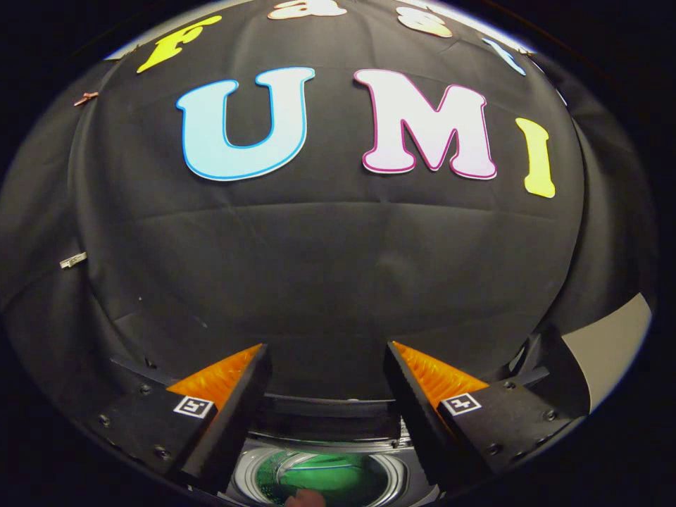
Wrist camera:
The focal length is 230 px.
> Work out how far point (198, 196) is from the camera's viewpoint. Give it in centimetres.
Close to 41.3 cm.
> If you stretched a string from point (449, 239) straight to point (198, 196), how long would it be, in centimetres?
Looks like 57.7 cm.
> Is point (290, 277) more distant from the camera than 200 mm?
Yes
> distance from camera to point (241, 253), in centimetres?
The camera is 46.7 cm from point (241, 253).
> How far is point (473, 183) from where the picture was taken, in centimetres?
Its depth is about 45.8 cm.
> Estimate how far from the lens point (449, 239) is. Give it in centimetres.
About 50.3 cm from the camera.
